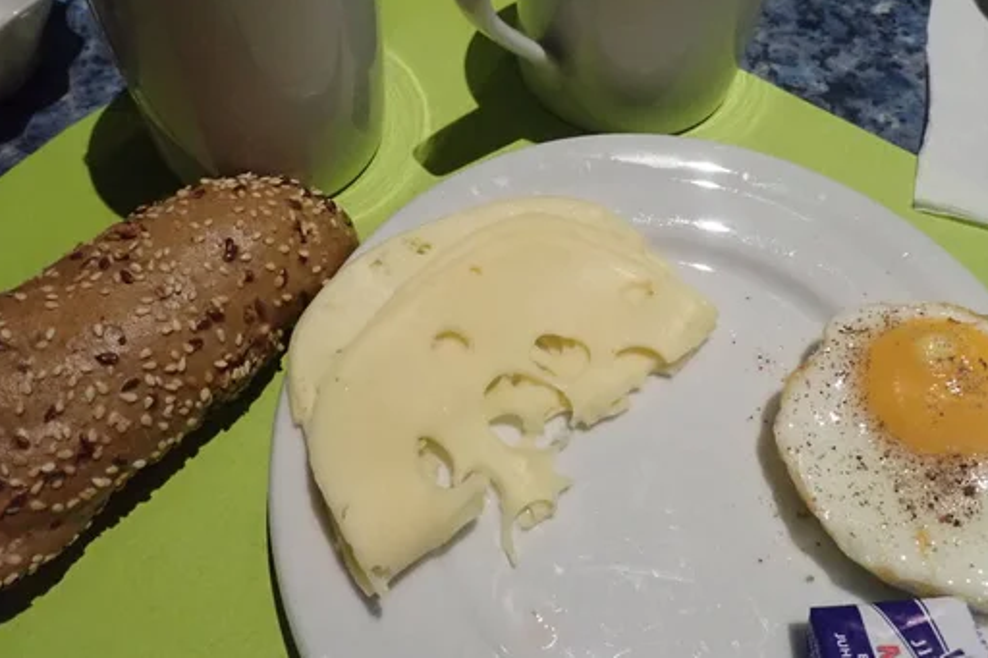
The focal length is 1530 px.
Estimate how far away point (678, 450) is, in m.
0.386
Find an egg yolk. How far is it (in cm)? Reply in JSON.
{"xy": [944, 388], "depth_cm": 37.8}
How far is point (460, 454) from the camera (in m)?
0.372
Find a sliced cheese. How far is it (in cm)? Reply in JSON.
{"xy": [479, 344], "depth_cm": 38.5}
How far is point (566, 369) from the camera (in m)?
0.390
